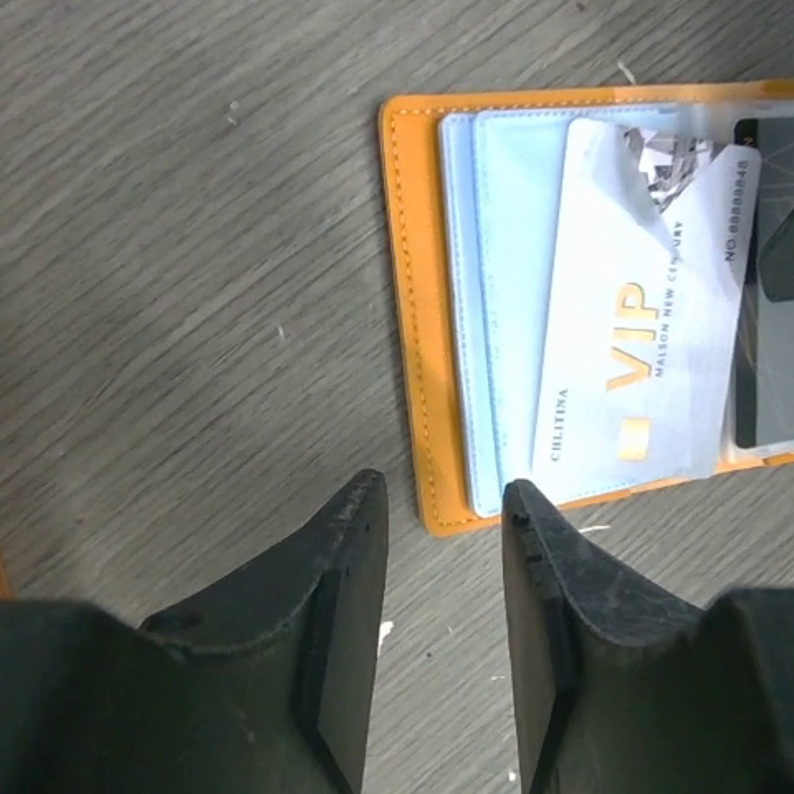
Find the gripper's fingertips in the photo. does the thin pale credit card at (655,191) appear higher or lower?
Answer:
Higher
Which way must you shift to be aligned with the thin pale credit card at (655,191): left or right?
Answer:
Right
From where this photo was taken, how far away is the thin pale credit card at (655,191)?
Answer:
17.1 cm
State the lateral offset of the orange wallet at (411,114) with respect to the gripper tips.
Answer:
Left by 0.7 cm
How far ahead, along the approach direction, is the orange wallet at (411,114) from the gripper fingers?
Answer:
6.6 cm
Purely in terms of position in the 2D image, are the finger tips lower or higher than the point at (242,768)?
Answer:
Higher
